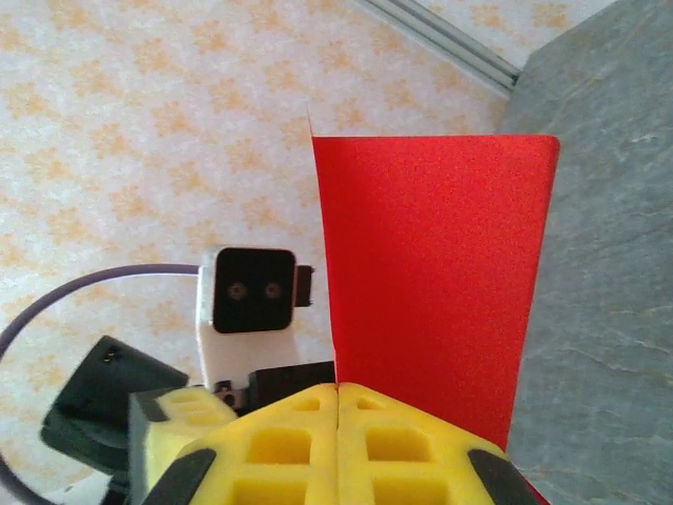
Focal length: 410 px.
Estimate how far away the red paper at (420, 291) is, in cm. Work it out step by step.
True span ≈ 4.9 cm
Endpoints: (329, 291), (532, 291)
Span in the image = 532 − 329 = 203 px
Distance from the camera = focal length × true span / span in the image = 410 × 4.9 / 203 = 9.9 cm
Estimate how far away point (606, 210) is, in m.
0.368
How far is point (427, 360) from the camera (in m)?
0.104
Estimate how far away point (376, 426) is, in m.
0.070
